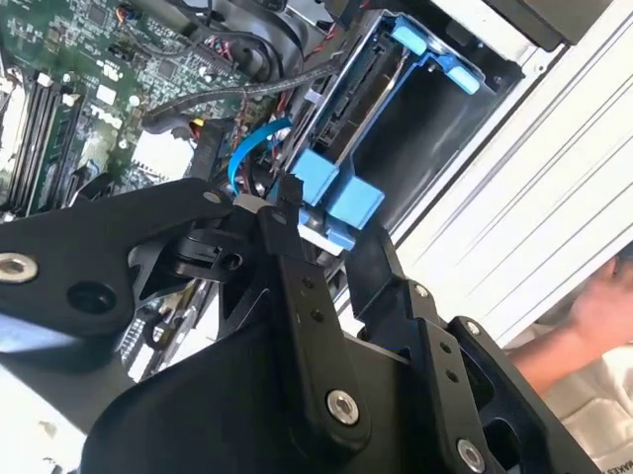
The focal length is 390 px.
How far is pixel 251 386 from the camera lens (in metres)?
0.068

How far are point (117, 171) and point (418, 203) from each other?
0.916 ft

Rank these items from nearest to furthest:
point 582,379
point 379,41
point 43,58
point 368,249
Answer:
1. point 368,249
2. point 379,41
3. point 43,58
4. point 582,379

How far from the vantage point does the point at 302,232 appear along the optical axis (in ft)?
0.749

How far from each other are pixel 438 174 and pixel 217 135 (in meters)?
0.119

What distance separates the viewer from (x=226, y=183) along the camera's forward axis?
0.996 feet

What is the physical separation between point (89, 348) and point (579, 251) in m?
0.477

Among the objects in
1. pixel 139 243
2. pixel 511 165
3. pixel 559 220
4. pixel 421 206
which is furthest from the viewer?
pixel 559 220

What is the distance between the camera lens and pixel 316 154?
0.670 feet

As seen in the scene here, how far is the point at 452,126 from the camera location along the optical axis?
0.225 meters

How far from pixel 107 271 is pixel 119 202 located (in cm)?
2.3

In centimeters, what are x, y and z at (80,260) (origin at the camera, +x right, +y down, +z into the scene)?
(-4.2, 0.4, 6.9)

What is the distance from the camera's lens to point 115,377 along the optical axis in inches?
2.59

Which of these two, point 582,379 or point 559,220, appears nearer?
point 559,220

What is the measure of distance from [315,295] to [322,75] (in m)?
0.156

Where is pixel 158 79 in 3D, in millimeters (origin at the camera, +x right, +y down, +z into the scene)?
(-126, -126, 312)

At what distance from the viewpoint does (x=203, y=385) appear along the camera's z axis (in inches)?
2.53

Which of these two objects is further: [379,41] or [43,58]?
[43,58]

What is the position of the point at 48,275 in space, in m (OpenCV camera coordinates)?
(-0.044, 0.006, 0.064)

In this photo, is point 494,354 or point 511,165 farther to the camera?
point 511,165

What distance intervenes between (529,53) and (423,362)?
0.487 feet

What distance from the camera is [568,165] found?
36.6 centimetres

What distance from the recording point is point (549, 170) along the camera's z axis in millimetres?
369
